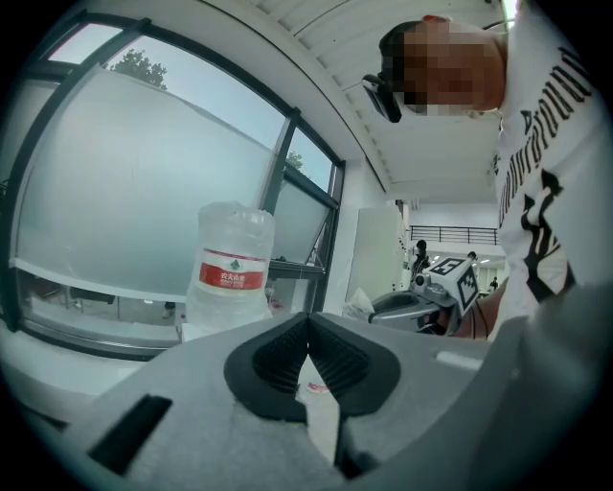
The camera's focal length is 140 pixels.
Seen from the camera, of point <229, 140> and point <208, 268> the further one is point <229, 140>.
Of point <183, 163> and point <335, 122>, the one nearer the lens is point <183, 163>.
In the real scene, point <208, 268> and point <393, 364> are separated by 46.0 cm, point to point.
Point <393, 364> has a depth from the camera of 4.2 cm.
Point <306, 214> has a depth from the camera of 149.6 cm.
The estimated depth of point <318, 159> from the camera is 160.2 cm.
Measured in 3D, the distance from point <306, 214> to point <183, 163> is 114.3 cm.
